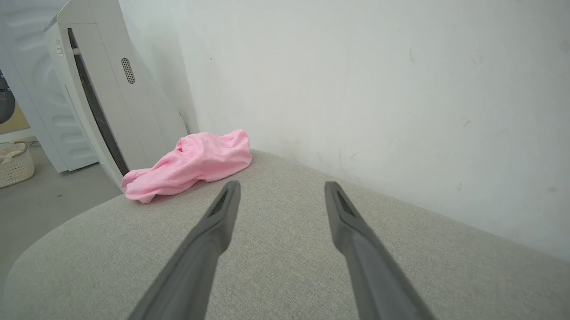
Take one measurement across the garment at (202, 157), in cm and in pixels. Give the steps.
True span: about 29.4 cm
Edge pixels: (121, 185), (249, 142)
Span in the image = sqrt((249 - 121)^2 + (185 - 142)^2) = 135 px
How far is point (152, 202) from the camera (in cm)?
38.5
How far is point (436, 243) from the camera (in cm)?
28.9
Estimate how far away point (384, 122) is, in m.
0.48
